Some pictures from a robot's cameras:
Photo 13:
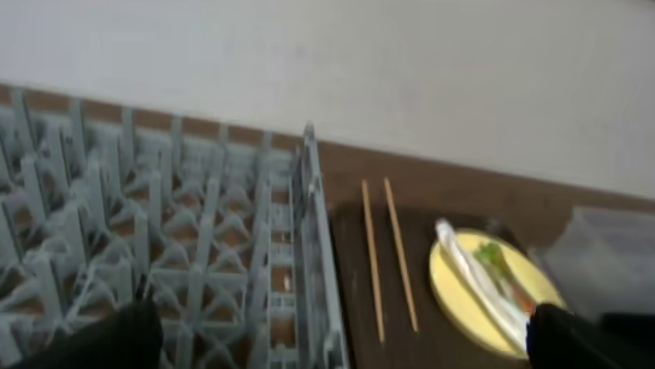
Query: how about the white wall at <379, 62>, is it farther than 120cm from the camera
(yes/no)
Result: no
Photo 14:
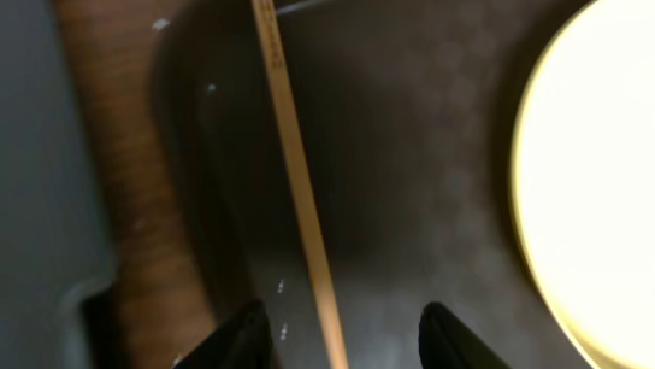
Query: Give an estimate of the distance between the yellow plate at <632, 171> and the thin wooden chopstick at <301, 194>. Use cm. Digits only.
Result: 14.6
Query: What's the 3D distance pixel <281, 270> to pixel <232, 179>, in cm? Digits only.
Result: 4.2
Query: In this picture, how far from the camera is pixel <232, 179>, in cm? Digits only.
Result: 16.2
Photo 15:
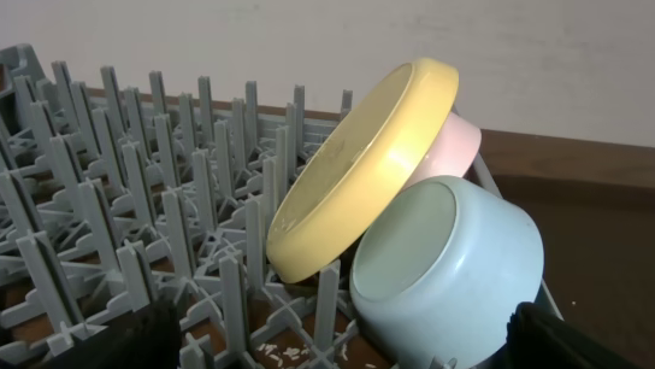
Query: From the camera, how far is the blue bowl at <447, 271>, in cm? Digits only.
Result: 18.8
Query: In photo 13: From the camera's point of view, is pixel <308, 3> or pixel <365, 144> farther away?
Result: pixel <365, 144>
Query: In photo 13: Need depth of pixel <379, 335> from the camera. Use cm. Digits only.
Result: 41.2
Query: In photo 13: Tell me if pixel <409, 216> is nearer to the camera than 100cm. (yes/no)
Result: yes
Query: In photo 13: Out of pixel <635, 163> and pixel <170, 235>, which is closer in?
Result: pixel <170, 235>
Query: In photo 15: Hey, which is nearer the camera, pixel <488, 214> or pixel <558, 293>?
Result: pixel <488, 214>
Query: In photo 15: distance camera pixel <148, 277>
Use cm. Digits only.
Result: 22.3
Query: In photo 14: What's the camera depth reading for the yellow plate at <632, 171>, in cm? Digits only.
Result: 16.5
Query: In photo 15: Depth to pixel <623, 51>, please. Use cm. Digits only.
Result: 52.2
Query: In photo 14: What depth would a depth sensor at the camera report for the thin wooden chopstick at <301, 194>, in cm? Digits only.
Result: 16.2
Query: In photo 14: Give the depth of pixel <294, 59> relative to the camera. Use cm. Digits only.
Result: 16.9
